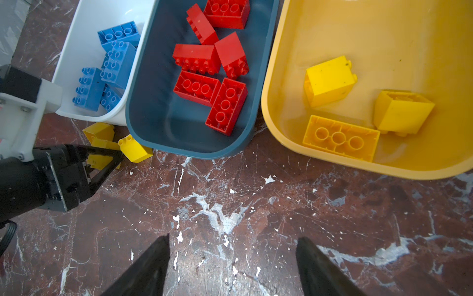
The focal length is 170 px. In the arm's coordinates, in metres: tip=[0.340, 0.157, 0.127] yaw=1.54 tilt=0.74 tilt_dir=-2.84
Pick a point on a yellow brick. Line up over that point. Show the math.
Yellow brick: at (137, 152)
Where the gripper would land: (259, 215)
Gap right in the picture ≈ -0.174 m
Gap up in the picture ≈ 0.078 m
Picture right, in the arm's axes = (cos(yaw), sin(yaw)) = (cos(1.54), sin(1.54)) = (0.031, 1.000)
Picture up, in the arm's axes = (-sin(yaw), cos(yaw)) = (-1.000, 0.031)
Move = gap right · picture right + gap up · picture up = -0.174 · (0.031, 1.000) + 0.078 · (-1.000, 0.031) = (-0.083, -0.172) m
Goal = tip + move = (0.340, 0.157) + (-0.083, -0.172) = (0.257, -0.015) m
Length of the move = √((-0.083)² + (-0.172)²) = 0.191 m
Already lined up (within 0.02 m)? 0.191 ≥ 0.02, so no
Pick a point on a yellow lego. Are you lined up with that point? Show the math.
Yellow lego: at (403, 110)
Where the gripper would land: (259, 215)
Gap right in the picture ≈ 0.144 m
Gap up in the picture ≈ 0.097 m
Picture right, in the arm's axes = (cos(yaw), sin(yaw)) = (cos(1.54), sin(1.54)) = (0.031, 1.000)
Picture up, in the arm's axes = (-sin(yaw), cos(yaw)) = (-1.000, 0.031)
Move = gap right · picture right + gap up · picture up = 0.144 · (0.031, 1.000) + 0.097 · (-1.000, 0.031) = (-0.093, 0.147) m
Goal = tip + move = (0.340, 0.157) + (-0.093, 0.147) = (0.247, 0.304) m
Length of the move = √((-0.093)² + 0.147²) = 0.174 m
Lined up (within 0.02 m)? 0.174 ≥ 0.02, so no
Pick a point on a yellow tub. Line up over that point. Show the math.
Yellow tub: at (406, 41)
Where the gripper would land: (259, 215)
Gap right in the picture ≈ 0.174 m
Gap up in the picture ≈ 0.182 m
Picture right, in the arm's axes = (cos(yaw), sin(yaw)) = (cos(1.54), sin(1.54)) = (0.031, 1.000)
Picture up, in the arm's axes = (-sin(yaw), cos(yaw)) = (-1.000, 0.031)
Move = gap right · picture right + gap up · picture up = 0.174 · (0.031, 1.000) + 0.182 · (-1.000, 0.031) = (-0.177, 0.180) m
Goal = tip + move = (0.340, 0.157) + (-0.177, 0.180) = (0.163, 0.337) m
Length of the move = √((-0.177)² + 0.180²) = 0.252 m
Already lined up (within 0.02 m)? 0.252 ≥ 0.02, so no
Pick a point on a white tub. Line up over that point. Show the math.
White tub: at (99, 14)
Where the gripper would land: (259, 215)
Gap right in the picture ≈ -0.266 m
Gap up in the picture ≈ 0.311 m
Picture right, in the arm's axes = (cos(yaw), sin(yaw)) = (cos(1.54), sin(1.54)) = (0.031, 1.000)
Picture up, in the arm's axes = (-sin(yaw), cos(yaw)) = (-1.000, 0.031)
Move = gap right · picture right + gap up · picture up = -0.266 · (0.031, 1.000) + 0.311 · (-1.000, 0.031) = (-0.319, -0.256) m
Goal = tip + move = (0.340, 0.157) + (-0.319, -0.256) = (0.021, -0.099) m
Length of the move = √((-0.319)² + (-0.256)²) = 0.409 m
Already lined up (within 0.02 m)? 0.409 ≥ 0.02, so no
